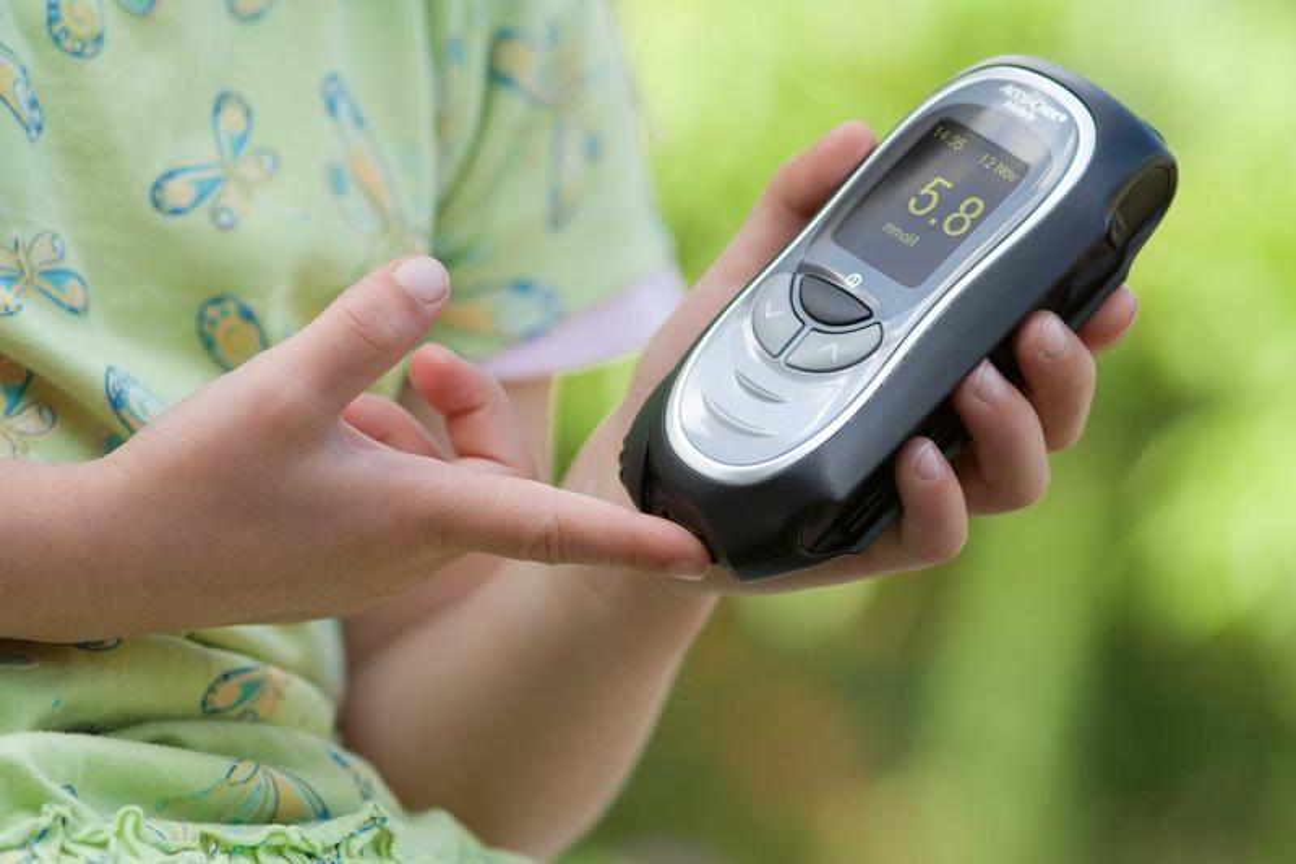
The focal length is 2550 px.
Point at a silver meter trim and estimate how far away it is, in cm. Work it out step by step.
Pixel: (922, 320)
Opposite edges: (695, 469), (1071, 93)
Size in pixels = √((1071 - 695)² + (469 - 93)²) = 532 px
Actual size ≈ 9.5 cm
Distance from the camera = focal length · actual size / size in pixels = 2550 · 9.5 / 532 = 45.5 cm
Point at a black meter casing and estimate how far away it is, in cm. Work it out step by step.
Pixel: (894, 315)
Opposite edges: (675, 519), (1113, 101)
Size in pixels = √((1113 - 675)² + (519 - 101)²) = 605 px
Actual size ≈ 10.9 cm
Distance from the camera = focal length · actual size / size in pixels = 2550 · 10.9 / 605 = 45.9 cm
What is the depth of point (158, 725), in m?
0.47
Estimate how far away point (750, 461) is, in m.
0.44
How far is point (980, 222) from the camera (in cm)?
46.1
